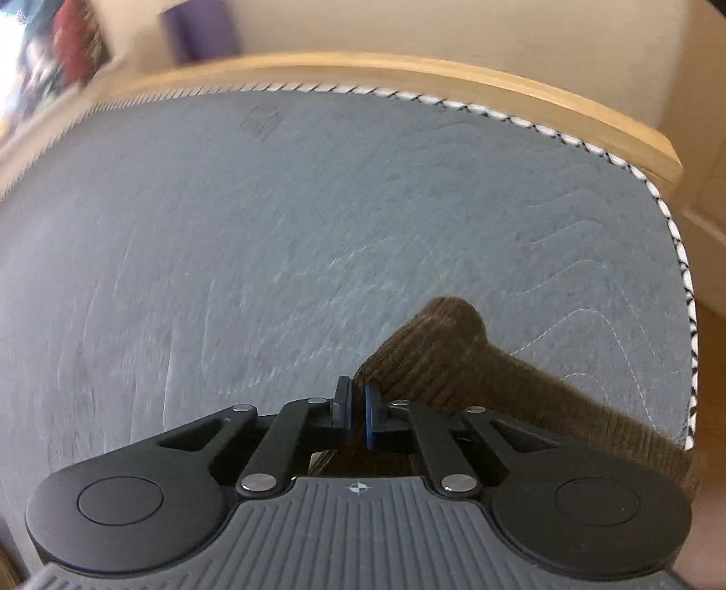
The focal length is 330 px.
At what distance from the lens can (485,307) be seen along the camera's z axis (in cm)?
21.2

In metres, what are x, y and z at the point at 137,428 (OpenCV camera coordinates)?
(-0.152, 0.082, 0.198)

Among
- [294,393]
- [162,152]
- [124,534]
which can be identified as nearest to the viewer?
[124,534]

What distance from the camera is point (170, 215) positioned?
0.324m

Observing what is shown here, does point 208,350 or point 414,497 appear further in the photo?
point 208,350

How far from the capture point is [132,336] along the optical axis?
241 mm

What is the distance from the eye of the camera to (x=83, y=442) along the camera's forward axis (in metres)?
0.189

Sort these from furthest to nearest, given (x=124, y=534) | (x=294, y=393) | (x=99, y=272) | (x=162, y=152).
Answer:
(x=162, y=152) > (x=99, y=272) > (x=294, y=393) > (x=124, y=534)

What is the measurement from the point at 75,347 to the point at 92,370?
0.042 metres

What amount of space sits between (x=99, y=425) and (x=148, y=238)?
19.8cm

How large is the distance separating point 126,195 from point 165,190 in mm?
73

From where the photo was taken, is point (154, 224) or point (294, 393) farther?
point (154, 224)

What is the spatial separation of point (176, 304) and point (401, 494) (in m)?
0.254

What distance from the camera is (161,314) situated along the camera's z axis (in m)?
0.251

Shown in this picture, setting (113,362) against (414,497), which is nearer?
(414,497)

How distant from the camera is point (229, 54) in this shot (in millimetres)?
815

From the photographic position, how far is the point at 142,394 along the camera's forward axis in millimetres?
213

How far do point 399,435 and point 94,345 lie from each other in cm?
28.2

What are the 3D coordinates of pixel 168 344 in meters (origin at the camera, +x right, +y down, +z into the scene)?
(-0.141, 0.024, 0.235)

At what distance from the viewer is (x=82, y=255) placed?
30.6cm

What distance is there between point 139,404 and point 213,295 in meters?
0.104

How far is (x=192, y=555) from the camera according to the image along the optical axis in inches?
1.56

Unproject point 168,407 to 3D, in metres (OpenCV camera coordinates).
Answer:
(-0.128, 0.065, 0.206)
